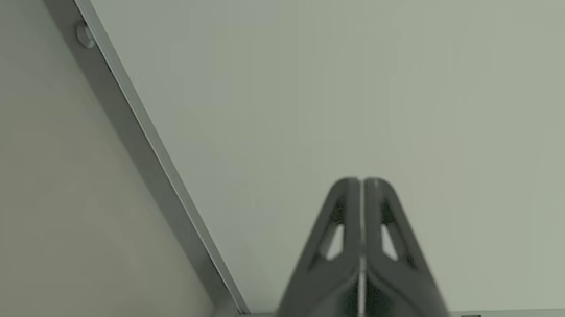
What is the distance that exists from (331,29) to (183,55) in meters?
0.19

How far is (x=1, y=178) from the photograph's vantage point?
593mm

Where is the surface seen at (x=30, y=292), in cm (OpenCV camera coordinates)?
(-28.3, 15.3, 61.0)

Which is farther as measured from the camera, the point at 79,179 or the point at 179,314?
the point at 179,314

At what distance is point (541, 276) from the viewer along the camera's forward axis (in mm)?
719

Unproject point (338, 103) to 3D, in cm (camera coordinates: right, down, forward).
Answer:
(7.3, -6.9, 63.3)

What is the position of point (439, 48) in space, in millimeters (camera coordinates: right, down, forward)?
(179, -125, 559)

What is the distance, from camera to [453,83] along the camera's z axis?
578 millimetres

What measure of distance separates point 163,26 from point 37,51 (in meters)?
0.16

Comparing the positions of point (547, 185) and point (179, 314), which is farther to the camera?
point (179, 314)

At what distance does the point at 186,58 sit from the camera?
2.130ft

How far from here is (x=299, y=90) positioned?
636 millimetres

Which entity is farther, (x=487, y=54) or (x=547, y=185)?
(x=547, y=185)

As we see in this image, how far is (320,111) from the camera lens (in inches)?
25.48

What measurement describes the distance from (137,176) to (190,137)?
141 millimetres

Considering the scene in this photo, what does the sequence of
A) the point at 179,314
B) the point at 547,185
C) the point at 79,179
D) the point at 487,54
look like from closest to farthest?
the point at 487,54
the point at 547,185
the point at 79,179
the point at 179,314

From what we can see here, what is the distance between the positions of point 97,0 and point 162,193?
33.7 cm

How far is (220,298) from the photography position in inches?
38.95

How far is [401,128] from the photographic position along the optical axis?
632 mm

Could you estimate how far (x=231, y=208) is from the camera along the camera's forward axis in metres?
0.78

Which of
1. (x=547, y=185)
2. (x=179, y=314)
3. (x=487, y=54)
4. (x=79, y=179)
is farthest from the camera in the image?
(x=179, y=314)

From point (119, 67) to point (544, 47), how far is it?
20.29 inches

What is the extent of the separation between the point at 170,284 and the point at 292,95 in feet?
1.33
